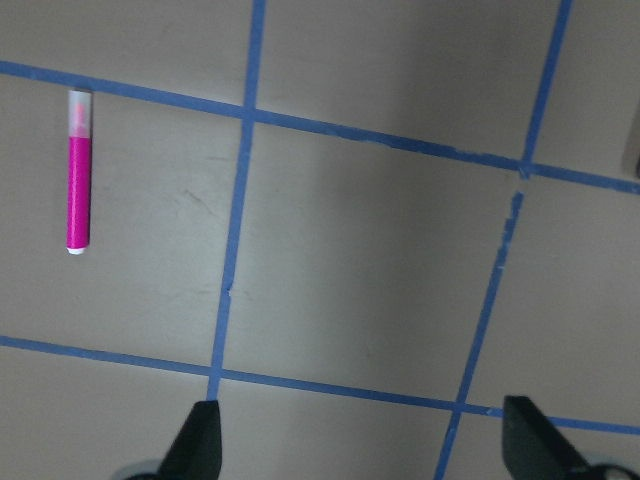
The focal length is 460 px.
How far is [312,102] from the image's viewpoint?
14.99 inches

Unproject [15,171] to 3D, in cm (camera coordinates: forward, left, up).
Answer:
(38.5, 25.5, 5.9)

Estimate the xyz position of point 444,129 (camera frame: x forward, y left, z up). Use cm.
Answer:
(39.2, -10.3, 9.5)

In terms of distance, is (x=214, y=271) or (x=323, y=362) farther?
(x=323, y=362)

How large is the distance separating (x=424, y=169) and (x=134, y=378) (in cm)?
33.1

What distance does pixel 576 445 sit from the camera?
0.487 meters

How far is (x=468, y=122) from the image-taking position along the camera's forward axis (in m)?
0.391

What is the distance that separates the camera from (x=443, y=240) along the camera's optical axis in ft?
1.372

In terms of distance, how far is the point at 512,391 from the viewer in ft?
1.524

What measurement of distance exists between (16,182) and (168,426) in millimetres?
263

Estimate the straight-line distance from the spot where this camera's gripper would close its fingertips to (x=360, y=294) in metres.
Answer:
0.269

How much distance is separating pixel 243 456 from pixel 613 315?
390 mm

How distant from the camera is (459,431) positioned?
474 millimetres

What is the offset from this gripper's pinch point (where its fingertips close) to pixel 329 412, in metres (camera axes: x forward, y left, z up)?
(0.300, 0.006, -0.112)

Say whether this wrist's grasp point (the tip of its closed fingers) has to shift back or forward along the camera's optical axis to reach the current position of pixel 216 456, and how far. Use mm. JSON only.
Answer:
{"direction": "back", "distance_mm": 19}

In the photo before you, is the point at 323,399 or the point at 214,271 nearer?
the point at 214,271

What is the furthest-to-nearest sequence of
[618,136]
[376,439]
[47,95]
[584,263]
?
1. [376,439]
2. [584,263]
3. [618,136]
4. [47,95]

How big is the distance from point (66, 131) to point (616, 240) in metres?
0.490

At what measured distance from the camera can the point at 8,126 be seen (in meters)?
0.375

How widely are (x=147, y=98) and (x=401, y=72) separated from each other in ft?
0.678

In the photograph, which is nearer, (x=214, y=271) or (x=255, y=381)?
(x=214, y=271)

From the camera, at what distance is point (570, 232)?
0.421m

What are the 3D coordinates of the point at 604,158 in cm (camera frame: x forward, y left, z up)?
(40.4, -24.6, 7.3)

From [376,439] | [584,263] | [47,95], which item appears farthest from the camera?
[376,439]

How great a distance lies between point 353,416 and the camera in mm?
463

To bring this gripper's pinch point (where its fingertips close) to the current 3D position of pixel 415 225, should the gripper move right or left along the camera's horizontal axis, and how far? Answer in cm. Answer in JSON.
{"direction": "right", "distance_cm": 7.0}

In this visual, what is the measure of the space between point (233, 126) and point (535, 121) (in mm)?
254
